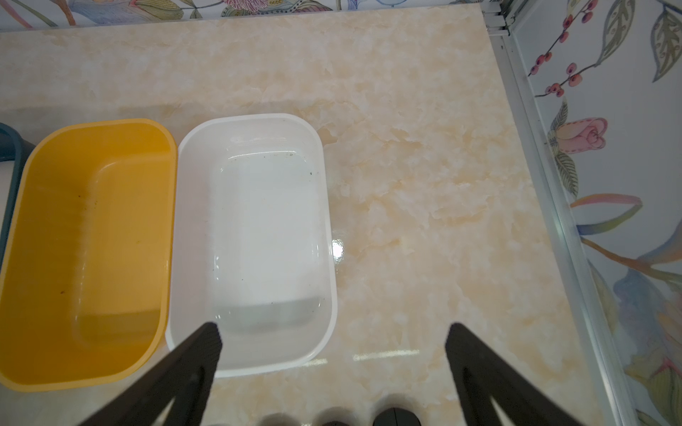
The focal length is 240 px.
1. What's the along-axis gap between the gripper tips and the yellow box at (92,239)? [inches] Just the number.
7.2
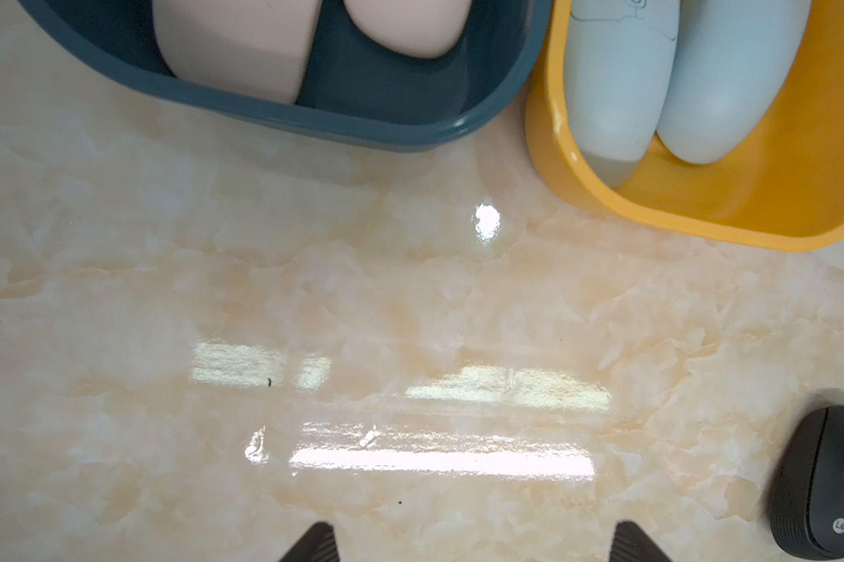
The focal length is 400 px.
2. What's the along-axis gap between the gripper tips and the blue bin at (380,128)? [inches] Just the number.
3.2
